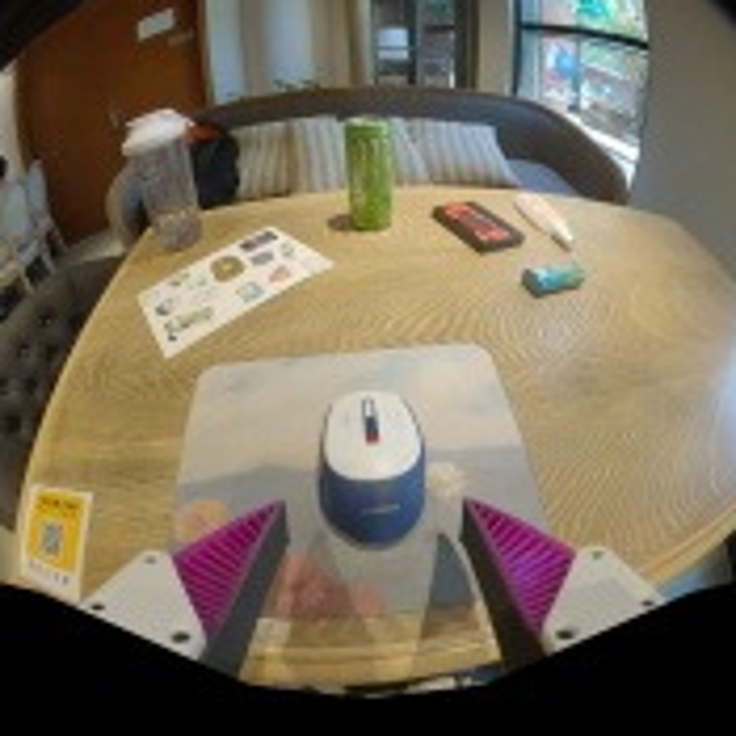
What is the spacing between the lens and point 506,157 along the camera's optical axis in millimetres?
1286

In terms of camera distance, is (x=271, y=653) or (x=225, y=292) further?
(x=225, y=292)

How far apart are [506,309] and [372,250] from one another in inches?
7.09

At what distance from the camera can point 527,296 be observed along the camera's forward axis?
374 mm

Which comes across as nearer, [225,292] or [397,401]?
[397,401]

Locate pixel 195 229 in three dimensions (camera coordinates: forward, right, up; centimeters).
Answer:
(47.4, -25.5, 20.5)

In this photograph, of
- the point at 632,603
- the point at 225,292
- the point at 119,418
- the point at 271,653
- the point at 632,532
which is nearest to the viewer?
the point at 632,603

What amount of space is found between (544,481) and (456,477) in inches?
2.65

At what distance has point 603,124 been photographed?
4.073ft

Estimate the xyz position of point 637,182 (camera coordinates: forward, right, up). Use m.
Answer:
(1.051, 1.115, 0.761)

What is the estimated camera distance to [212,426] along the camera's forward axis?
276mm

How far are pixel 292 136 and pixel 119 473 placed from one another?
126.2 centimetres

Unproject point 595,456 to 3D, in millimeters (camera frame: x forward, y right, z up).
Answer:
(245, 179, -70)

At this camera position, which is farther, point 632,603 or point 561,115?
point 561,115

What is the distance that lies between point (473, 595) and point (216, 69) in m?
3.126

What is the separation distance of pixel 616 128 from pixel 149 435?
2.069m

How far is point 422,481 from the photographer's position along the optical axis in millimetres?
213

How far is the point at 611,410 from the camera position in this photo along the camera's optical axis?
27.2cm

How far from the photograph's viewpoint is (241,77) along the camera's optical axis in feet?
6.492

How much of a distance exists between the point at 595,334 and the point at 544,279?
82mm

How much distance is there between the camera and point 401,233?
1.524ft

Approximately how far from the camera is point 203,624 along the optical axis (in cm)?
6.8

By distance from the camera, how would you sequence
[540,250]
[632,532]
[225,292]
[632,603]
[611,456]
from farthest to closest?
[540,250]
[225,292]
[611,456]
[632,532]
[632,603]
